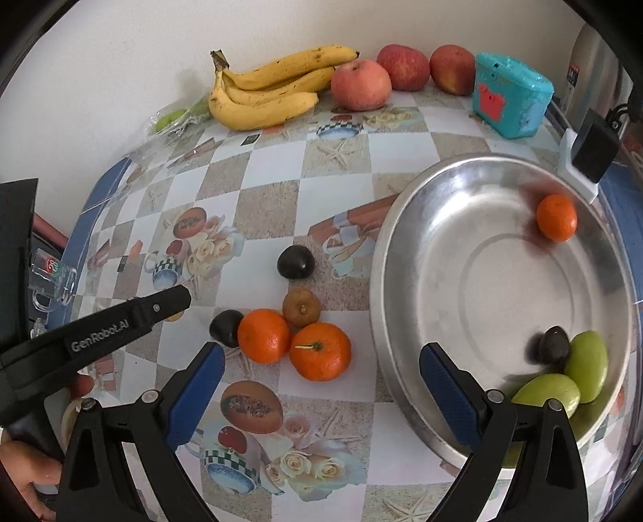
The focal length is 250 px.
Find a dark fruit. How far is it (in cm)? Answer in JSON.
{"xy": [295, 263], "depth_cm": 17.0}
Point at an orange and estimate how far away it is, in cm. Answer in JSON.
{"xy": [320, 348], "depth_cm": 13.5}
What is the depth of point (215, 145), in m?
0.296
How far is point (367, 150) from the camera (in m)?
0.216
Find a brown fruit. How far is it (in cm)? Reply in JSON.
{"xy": [302, 307], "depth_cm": 15.4}
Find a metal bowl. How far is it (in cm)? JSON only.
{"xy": [465, 274], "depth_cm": 15.4}
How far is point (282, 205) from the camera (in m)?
0.215
